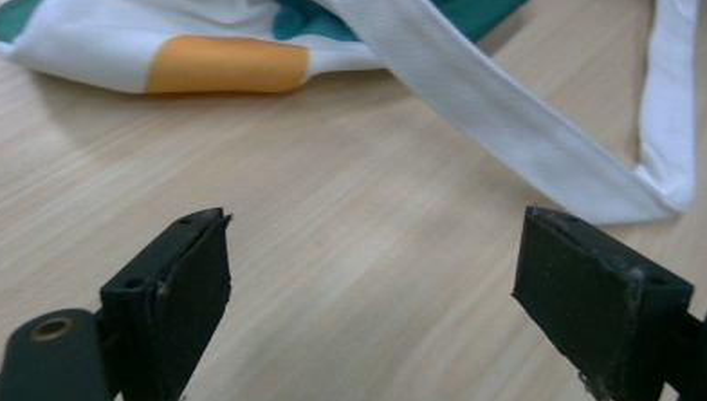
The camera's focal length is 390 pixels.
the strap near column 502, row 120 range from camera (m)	0.144
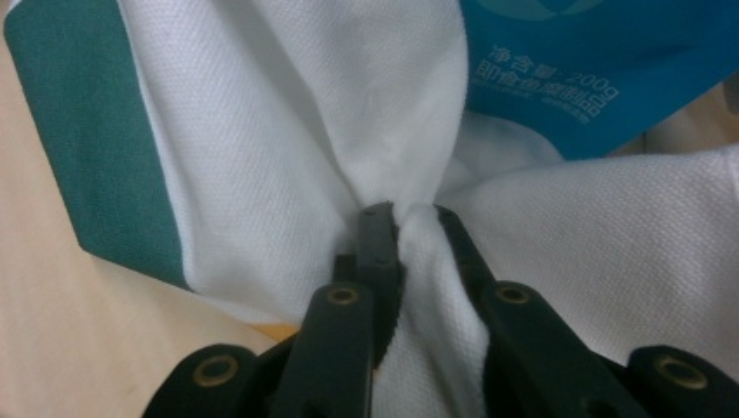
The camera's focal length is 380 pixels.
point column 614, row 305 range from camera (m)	0.095
